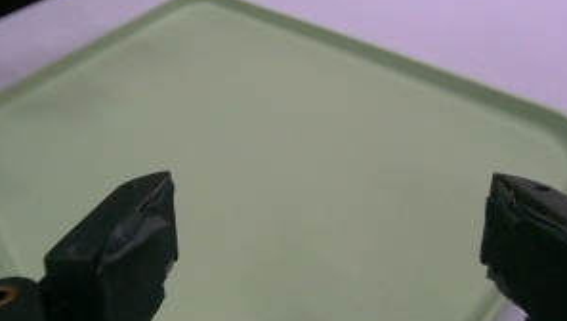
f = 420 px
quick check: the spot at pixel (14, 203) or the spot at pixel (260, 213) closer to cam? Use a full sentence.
Between the spot at pixel (14, 203) and the spot at pixel (260, 213), the one closer to the camera is the spot at pixel (260, 213).
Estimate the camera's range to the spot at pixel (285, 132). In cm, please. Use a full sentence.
The z-distance from the camera to the spot at pixel (285, 132) is 26.7cm.
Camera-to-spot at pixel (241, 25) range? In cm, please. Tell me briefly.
The depth of the spot at pixel (241, 25) is 37.4cm.
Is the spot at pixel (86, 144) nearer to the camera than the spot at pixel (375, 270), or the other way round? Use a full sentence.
The nearer to the camera, of the spot at pixel (375, 270) and the spot at pixel (86, 144), is the spot at pixel (375, 270).
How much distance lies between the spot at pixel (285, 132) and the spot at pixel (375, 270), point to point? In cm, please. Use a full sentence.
The distance of the spot at pixel (285, 132) from the spot at pixel (375, 270) is about 11.1cm.
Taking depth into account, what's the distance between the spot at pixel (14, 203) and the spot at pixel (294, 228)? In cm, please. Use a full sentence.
Measured point to point, the spot at pixel (14, 203) and the spot at pixel (294, 228) are 18.9cm apart.
